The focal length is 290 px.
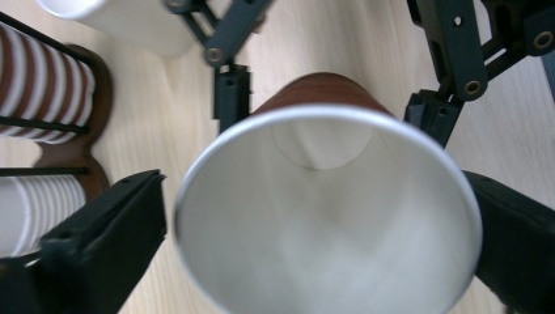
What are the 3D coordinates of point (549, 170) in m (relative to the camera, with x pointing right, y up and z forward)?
(0.162, -0.008, 0.169)

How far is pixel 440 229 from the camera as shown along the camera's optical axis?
0.274 feet

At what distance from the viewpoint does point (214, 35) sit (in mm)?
106

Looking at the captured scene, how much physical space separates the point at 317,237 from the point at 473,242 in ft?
0.20

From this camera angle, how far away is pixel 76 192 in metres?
0.25

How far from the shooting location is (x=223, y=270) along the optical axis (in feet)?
0.30

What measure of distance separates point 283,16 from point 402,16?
8.7 cm

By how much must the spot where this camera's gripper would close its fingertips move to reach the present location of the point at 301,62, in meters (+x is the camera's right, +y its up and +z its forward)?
(0.009, 0.080, 0.103)

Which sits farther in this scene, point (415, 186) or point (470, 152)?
point (470, 152)

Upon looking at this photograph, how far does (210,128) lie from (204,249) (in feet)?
0.53

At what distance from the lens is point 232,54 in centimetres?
11.0

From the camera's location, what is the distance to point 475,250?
0.07 m

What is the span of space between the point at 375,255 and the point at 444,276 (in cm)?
2.5

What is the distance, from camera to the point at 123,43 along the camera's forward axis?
26.6 cm

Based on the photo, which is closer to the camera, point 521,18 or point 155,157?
point 521,18

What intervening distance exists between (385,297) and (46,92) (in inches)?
10.47

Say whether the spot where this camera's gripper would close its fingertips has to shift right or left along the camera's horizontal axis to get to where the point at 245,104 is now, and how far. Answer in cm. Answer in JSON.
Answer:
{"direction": "left", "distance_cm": 2.3}

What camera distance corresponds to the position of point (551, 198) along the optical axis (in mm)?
168

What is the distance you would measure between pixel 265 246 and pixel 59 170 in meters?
0.22

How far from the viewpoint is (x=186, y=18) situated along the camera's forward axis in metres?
0.11

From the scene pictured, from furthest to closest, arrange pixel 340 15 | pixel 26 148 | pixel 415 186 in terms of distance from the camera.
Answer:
pixel 26 148, pixel 340 15, pixel 415 186

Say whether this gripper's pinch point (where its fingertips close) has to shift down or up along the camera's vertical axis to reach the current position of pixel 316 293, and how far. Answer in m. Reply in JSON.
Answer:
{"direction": "down", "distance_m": 0.039}

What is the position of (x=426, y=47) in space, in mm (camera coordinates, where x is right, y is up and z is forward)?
(101, 74, 191)

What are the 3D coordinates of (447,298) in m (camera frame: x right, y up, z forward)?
(0.046, -0.038, 0.076)

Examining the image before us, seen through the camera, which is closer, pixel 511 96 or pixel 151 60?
pixel 511 96

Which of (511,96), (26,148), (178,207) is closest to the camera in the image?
(178,207)

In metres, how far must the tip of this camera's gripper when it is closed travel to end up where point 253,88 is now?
0.13
